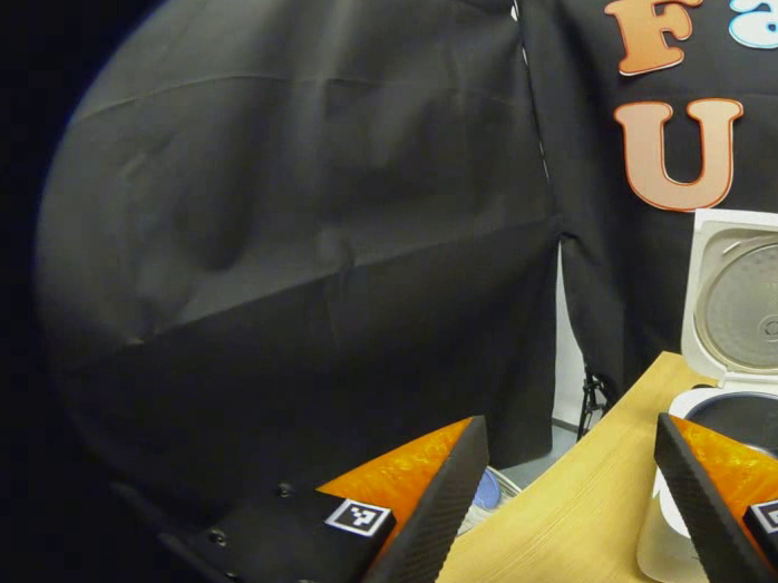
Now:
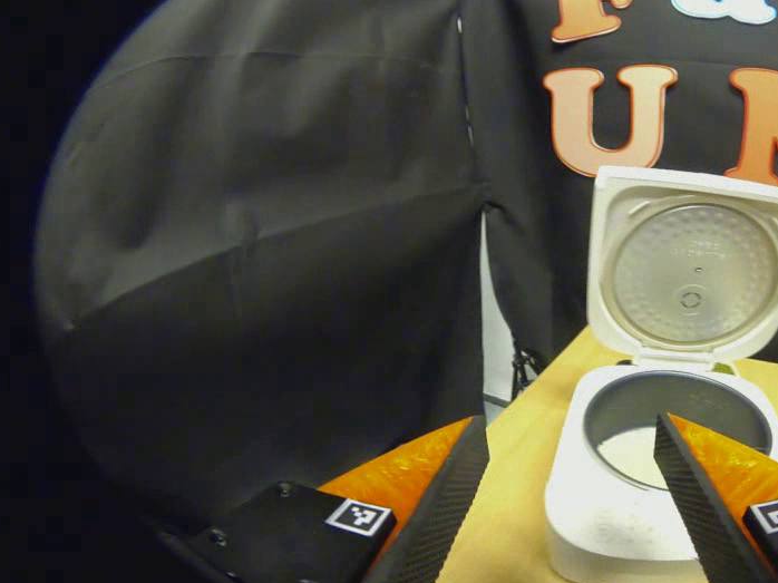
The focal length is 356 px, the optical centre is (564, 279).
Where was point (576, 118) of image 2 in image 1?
[649, 152]
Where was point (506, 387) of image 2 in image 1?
[575, 410]
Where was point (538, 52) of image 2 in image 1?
[606, 85]
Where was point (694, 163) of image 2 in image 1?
[764, 194]
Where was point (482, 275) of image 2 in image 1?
[557, 304]
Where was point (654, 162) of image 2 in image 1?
[727, 195]
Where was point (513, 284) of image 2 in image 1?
[587, 313]
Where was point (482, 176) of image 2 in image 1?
[557, 208]
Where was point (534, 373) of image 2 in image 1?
[604, 397]
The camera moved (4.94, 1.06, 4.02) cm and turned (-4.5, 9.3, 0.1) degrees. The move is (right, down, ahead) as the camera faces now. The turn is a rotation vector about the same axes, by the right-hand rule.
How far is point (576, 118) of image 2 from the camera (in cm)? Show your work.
In image 1: (649, 152)
Lens distortion: too large to triangulate
Depth by eye ≈ 77.8 cm
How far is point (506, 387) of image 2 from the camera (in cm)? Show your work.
In image 1: (575, 410)
Lens distortion: too large to triangulate
Depth by eye ≈ 128.6 cm
